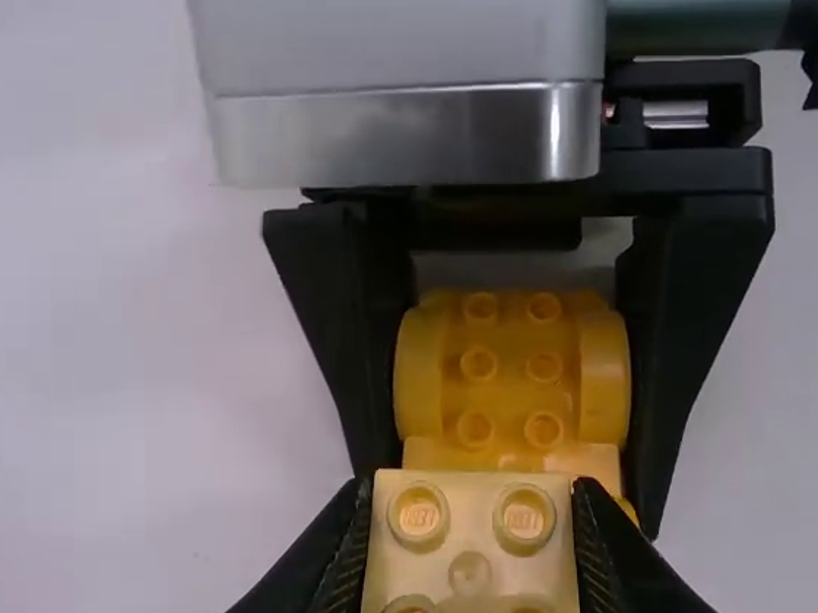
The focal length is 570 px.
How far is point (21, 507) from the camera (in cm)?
15.9
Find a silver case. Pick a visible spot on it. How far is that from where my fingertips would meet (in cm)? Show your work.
Where the fingertips would meet: pixel (463, 513), depth ≈ 9.5 cm
Silver case: pixel (403, 126), depth ≈ 6.0 cm
Forward = object depth - fingertip depth = 6.0 - 9.5 = -3.5 cm
Right of the fingertips ≈ -0.7 cm
Down from the fingertips ≈ -5.3 cm
Straight-line distance = √(forward² + right² + down²) = √((-3.5)² + (-0.7)² + (-5.3)²) = 6.4 cm
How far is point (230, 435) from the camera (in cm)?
16.5
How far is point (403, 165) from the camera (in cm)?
6.3
